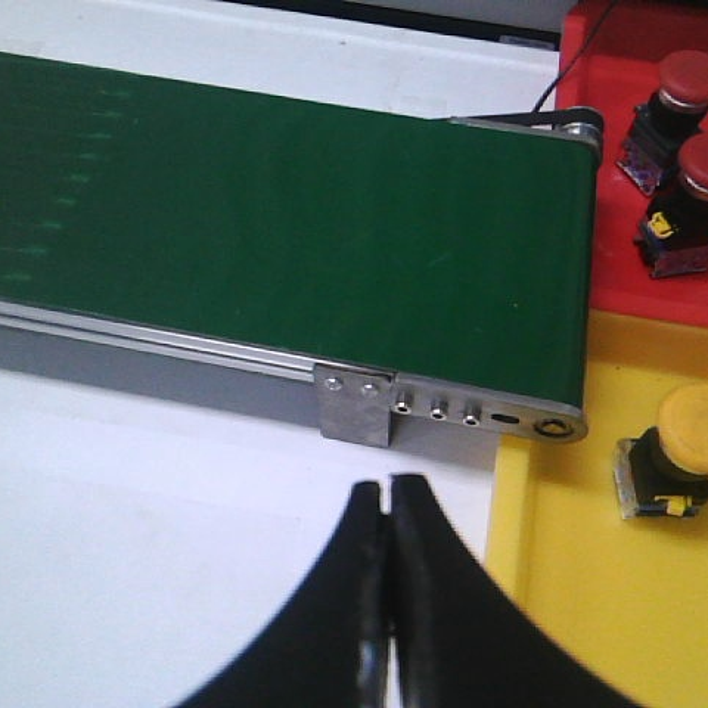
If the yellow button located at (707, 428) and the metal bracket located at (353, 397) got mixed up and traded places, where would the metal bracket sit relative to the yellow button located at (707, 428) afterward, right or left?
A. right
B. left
A
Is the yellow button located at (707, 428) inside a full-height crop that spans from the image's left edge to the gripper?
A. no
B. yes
A
